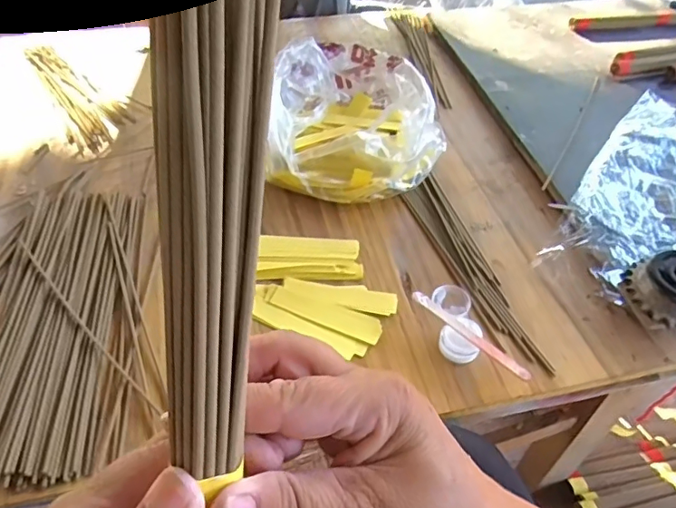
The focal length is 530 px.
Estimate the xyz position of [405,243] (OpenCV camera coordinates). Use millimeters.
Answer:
(74, -11, 575)

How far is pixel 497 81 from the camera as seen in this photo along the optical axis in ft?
2.541

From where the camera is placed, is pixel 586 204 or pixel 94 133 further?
pixel 94 133

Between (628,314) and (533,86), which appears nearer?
(628,314)

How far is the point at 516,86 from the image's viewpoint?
2.516ft

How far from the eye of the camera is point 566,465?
73.9 centimetres

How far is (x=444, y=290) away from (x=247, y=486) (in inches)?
15.25

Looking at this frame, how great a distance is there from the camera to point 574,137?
2.218 ft

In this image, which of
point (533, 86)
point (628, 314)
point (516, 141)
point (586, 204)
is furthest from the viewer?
point (533, 86)

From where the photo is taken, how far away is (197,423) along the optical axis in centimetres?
15.8

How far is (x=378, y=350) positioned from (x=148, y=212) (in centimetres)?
30.4

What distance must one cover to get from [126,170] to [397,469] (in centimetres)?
57.4

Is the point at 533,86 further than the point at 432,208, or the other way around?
the point at 533,86

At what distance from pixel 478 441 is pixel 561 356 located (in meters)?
0.127

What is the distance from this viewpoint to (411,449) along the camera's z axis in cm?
17.9

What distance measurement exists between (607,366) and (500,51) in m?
0.578

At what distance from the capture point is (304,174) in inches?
22.91

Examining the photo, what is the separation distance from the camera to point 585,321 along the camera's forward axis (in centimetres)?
51.2

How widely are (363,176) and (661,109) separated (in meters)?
0.432

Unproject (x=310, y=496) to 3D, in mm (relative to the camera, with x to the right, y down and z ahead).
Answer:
(-9, 76, 166)

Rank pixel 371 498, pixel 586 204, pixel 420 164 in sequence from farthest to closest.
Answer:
pixel 420 164 > pixel 586 204 > pixel 371 498

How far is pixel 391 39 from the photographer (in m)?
0.898

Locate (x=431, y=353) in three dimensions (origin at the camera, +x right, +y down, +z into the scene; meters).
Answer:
(0.086, 0.091, 0.484)
